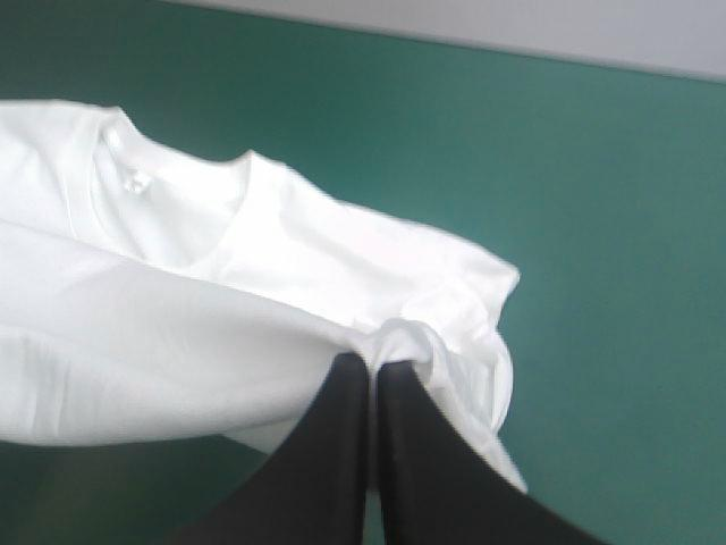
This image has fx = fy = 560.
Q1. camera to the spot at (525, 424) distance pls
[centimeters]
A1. 33.4 cm

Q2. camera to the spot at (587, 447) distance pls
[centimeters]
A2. 32.5 cm

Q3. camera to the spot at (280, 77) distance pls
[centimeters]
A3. 44.2 cm

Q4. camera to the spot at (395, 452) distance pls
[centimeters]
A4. 8.1 cm

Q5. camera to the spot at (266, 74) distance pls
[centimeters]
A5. 44.4 cm

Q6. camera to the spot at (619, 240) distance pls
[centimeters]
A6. 36.5 cm

